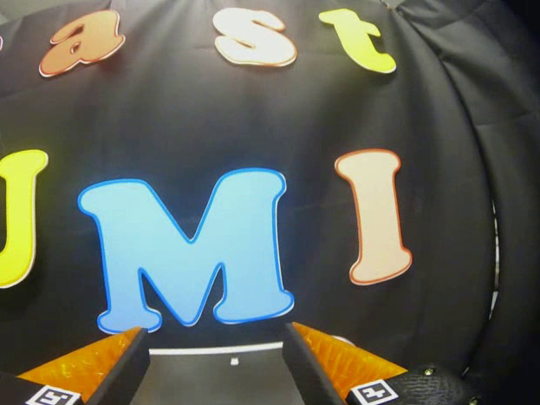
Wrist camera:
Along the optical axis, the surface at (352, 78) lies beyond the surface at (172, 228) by 16.4 centimetres.
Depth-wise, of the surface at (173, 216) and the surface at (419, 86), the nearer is the surface at (173, 216).
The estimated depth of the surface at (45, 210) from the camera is 36.0 centimetres.
